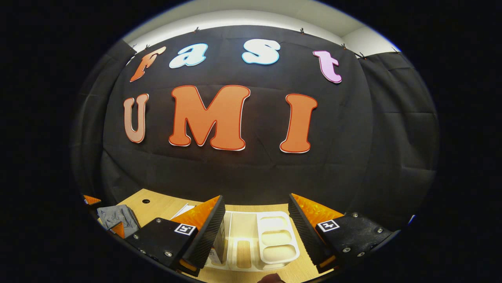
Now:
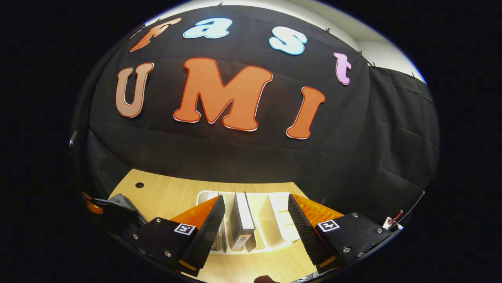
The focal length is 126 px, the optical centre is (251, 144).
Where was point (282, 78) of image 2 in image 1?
[262, 91]
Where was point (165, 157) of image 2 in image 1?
[168, 179]
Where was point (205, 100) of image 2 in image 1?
[192, 124]
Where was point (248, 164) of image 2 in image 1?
[245, 185]
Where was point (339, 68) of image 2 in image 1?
[324, 67]
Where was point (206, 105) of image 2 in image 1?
[193, 129]
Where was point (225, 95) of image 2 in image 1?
[208, 118]
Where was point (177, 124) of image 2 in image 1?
[173, 148]
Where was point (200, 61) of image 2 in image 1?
[184, 89]
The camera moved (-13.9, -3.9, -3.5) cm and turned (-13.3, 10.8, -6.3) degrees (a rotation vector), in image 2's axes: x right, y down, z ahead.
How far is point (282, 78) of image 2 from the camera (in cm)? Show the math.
Match in image 1: (262, 91)
Lens distortion: too large to triangulate
Estimated depth ≈ 44.9 cm
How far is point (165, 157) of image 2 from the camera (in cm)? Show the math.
Match in image 1: (168, 179)
Lens distortion: too large to triangulate
Estimated depth ≈ 53.4 cm
